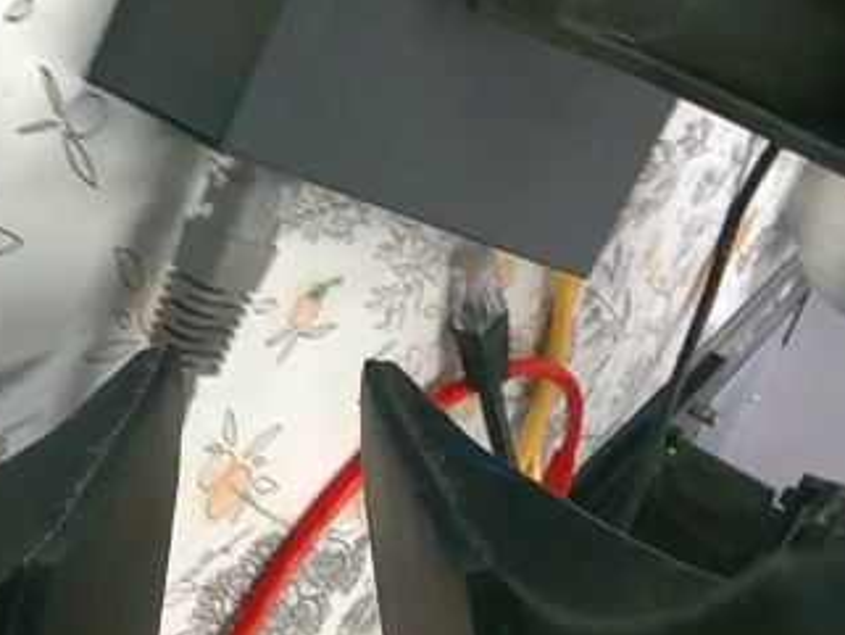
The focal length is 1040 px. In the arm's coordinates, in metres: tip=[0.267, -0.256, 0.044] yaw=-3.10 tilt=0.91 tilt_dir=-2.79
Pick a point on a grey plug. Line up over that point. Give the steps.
Grey plug: at (222, 225)
Going straight down, the gripper lands at: (137, 304)
Offset right in the image ≈ 0.004 m
Offset up in the image ≈ 0.020 m
Image right, in the arm's axes = (cos(yaw), sin(yaw)) = (cos(-3.10), sin(-3.10)) = (-0.999, -0.042)
Image up, in the arm's axes = (-sin(yaw), cos(yaw)) = (0.042, -0.999)
Move = offset right × image right + offset up × image up = 0.004 × (-0.999, -0.042) + 0.020 × (0.042, -0.999) = (-0.003, -0.020) m
Target = tip + move = (0.267, -0.256) + (-0.003, -0.020) = (0.264, -0.276) m
Length of the move = √((-0.003)² + (-0.020)²) = 0.02022 m
Lined up to begin with (within 0.02 m)? 0.02022 ≥ 0.02, so no
